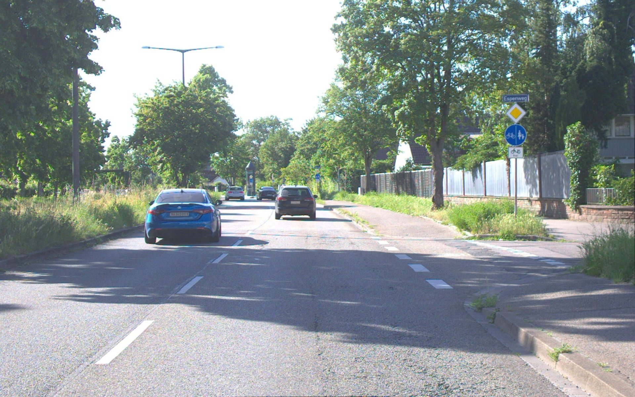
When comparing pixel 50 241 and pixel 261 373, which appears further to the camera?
pixel 50 241

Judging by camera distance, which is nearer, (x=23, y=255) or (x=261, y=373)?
(x=261, y=373)

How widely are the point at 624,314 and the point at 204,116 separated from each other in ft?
222

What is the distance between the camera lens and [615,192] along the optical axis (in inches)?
1310

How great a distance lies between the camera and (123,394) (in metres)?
8.50

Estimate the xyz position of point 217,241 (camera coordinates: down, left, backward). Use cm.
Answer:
(127, 268, -3103)

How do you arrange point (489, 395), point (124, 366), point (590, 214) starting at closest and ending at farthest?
point (489, 395), point (124, 366), point (590, 214)

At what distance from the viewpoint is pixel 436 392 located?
8.58 meters

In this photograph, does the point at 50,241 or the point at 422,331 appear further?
the point at 50,241

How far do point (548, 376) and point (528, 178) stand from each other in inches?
1454

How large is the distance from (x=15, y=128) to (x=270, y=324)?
10475 millimetres

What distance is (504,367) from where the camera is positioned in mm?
9711

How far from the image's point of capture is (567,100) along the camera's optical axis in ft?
143

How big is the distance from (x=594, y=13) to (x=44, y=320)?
46468mm

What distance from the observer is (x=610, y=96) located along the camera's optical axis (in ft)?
162

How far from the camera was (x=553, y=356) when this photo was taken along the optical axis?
9.73 m

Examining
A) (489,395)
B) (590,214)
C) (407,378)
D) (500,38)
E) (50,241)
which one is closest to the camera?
(489,395)

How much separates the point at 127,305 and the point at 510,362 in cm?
633

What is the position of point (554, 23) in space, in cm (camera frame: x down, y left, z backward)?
(-668, -940, -4455)

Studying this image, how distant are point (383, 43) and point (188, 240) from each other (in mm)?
16010

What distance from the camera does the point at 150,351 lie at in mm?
10586

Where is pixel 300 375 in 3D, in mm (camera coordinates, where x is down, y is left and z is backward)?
(1485, 124, -9357)

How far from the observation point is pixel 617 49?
165 ft
